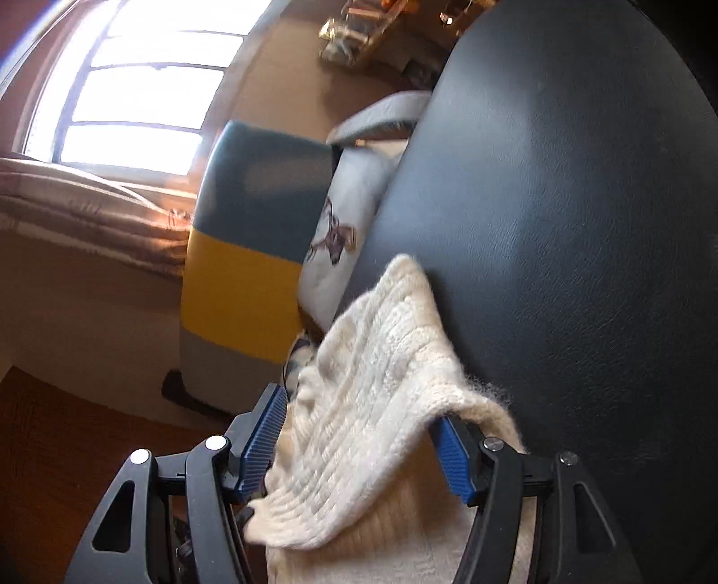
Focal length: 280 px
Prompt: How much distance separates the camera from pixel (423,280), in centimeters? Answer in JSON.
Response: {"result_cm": 17.5}

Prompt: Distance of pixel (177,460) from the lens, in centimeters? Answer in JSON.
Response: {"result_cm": 6.3}

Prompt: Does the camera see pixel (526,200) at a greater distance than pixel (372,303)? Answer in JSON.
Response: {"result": false}

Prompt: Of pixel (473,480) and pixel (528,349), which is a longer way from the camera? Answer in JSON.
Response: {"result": "pixel (528,349)"}

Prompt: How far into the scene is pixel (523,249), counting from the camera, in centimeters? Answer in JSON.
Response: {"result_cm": 12.0}

